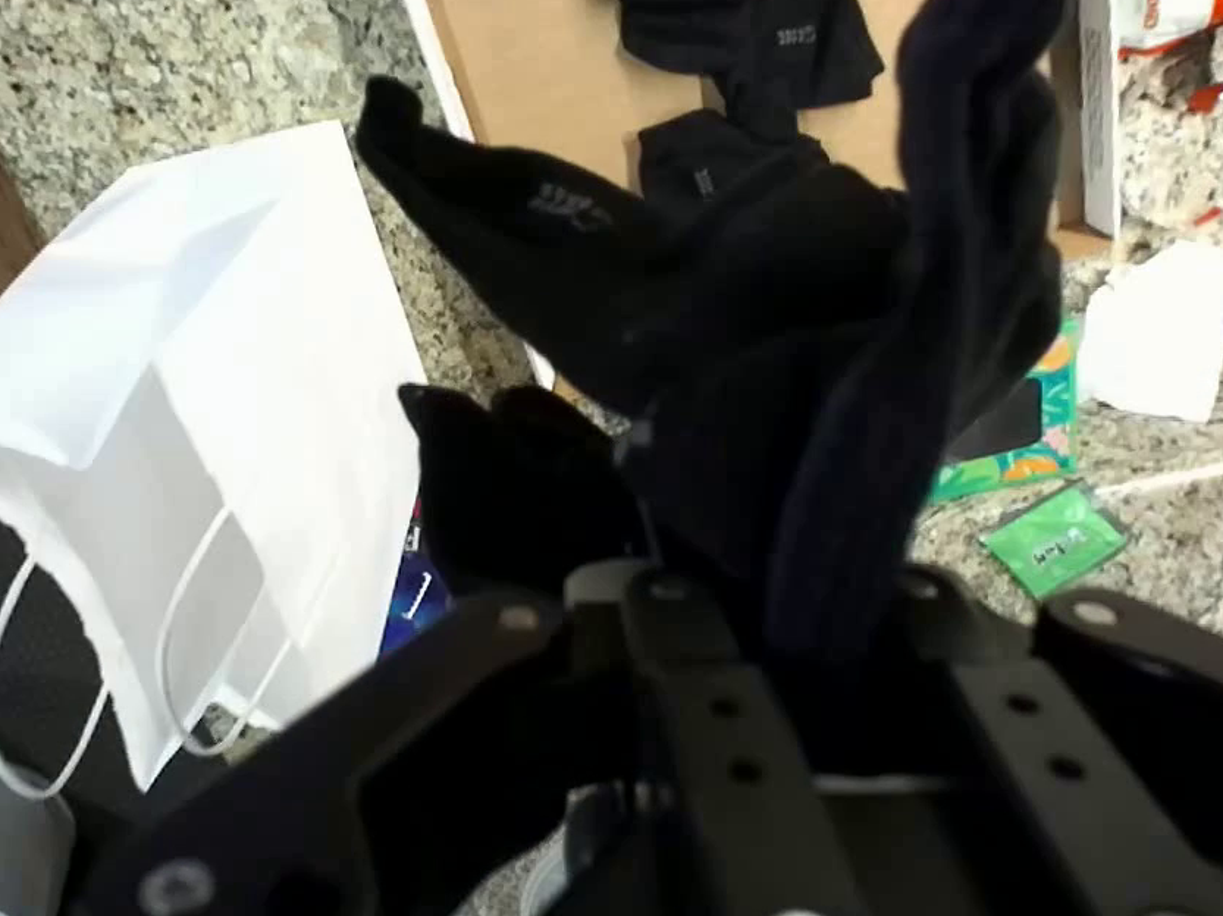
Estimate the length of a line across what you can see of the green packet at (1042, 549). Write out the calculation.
Physical size ≈ 7.0 cm
Edges: (1010, 570), (1100, 514)
Size in the image = √((1100 − 1010)² + (570 − 514)²) = 106 px
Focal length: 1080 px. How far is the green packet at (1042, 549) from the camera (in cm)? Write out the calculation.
Distance = focal length × physical size ÷ size in the image = 1080 × 7.0 ÷ 106 = 71.3 cm
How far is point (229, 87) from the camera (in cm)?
69.4
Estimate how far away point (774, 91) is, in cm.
68.5
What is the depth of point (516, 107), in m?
0.701
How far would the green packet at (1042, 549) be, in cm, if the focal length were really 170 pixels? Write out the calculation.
Distance = focal length × physical size ÷ size in the image = 170 × 7.0 ÷ 106 = 11.2 cm
